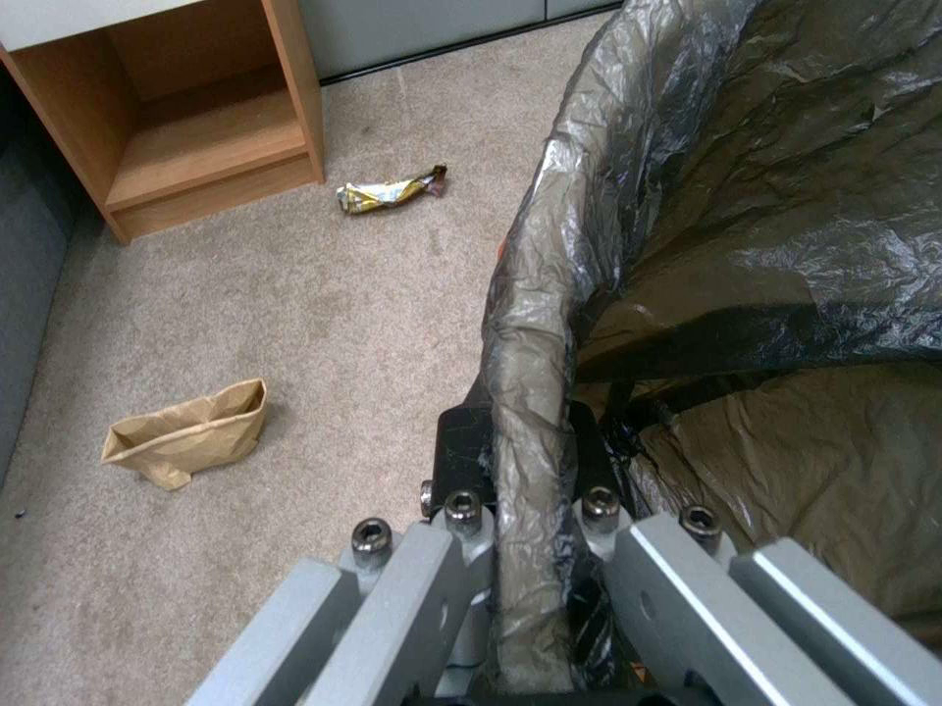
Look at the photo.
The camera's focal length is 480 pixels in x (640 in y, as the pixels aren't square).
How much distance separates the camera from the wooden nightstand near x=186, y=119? around 104.7 cm
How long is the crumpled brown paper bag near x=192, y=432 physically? around 20.4 cm
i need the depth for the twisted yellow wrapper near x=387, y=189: around 91.6 cm
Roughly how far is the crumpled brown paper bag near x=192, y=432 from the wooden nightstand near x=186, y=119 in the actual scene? around 67.4 cm
